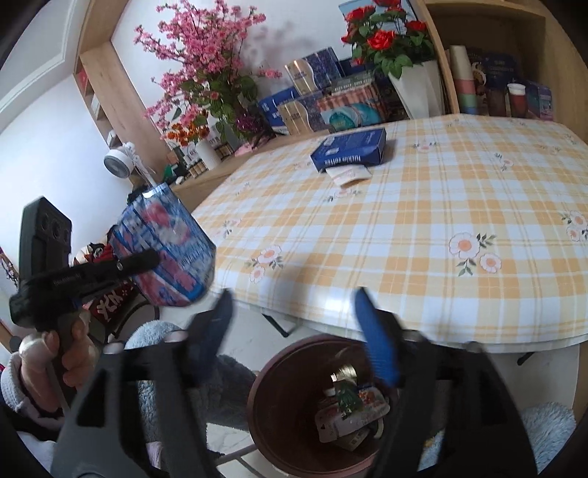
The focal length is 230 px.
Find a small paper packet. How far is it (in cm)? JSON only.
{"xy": [349, 173], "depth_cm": 40.1}
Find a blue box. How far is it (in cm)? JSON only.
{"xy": [349, 151], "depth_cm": 41.6}
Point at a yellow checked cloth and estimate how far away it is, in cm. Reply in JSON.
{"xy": [441, 221], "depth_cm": 24.2}
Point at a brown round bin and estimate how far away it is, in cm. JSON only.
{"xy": [272, 412], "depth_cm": 33.9}
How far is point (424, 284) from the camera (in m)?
0.20
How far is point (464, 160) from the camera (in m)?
0.30
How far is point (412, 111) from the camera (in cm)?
54.7
